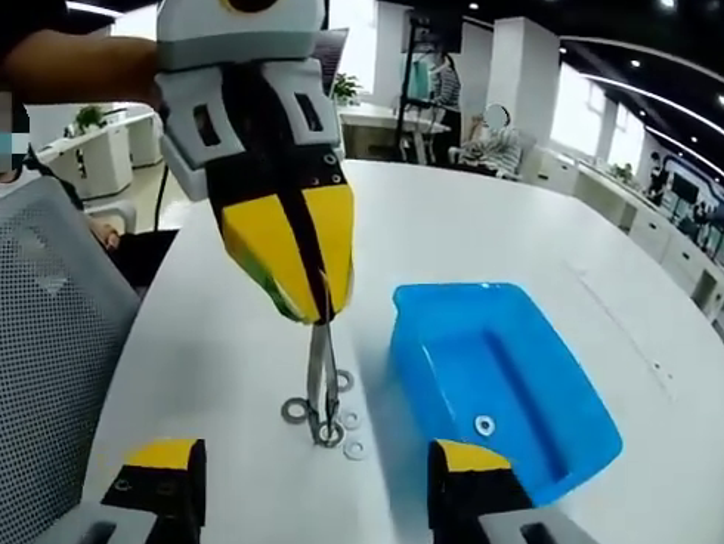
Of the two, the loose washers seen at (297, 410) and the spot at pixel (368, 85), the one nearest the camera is the loose washers seen at (297, 410).
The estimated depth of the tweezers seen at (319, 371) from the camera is 0.122 m.
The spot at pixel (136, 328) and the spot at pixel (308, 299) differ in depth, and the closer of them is the spot at pixel (308, 299).
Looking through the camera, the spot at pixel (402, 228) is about 0.433 m away.
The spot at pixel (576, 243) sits 0.540 m from the camera.
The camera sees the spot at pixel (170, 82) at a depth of 0.101 m.
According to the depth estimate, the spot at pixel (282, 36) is 0.115 m from the camera.
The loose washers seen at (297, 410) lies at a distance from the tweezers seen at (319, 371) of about 0.082 m.
